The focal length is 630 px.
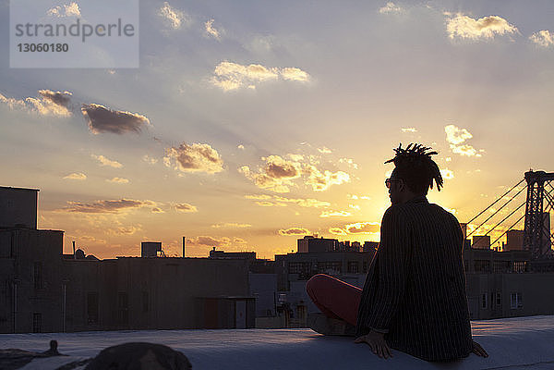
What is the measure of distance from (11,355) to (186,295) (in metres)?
41.2

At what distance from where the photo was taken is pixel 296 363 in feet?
14.3

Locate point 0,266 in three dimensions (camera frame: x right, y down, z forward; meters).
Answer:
(-17.31, 5.11, 39.38)

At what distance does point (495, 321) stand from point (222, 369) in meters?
4.88

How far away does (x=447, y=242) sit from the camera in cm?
494

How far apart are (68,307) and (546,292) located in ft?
129

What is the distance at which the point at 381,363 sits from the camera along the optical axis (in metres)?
4.64

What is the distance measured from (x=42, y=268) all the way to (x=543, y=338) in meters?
39.5

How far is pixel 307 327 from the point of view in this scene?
6.30 meters

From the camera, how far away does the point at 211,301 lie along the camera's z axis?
1731 inches

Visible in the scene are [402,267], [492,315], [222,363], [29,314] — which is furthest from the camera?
[492,315]

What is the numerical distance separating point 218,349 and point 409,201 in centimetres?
195

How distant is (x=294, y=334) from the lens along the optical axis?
562 centimetres

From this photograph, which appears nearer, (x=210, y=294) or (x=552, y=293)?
(x=210, y=294)

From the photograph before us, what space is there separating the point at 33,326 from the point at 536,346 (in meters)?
39.5

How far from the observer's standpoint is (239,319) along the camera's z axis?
42.0 m

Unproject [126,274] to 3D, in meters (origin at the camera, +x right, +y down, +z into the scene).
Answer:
(-10.72, 6.37, 44.97)

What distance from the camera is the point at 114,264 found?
45812 millimetres

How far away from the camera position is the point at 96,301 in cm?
4469

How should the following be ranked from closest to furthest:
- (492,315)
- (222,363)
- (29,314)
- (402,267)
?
(222,363) < (402,267) < (29,314) < (492,315)

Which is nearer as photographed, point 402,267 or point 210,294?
point 402,267

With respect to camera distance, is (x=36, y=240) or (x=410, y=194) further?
(x=36, y=240)

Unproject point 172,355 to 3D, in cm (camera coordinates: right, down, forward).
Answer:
(-64, 105, 387)
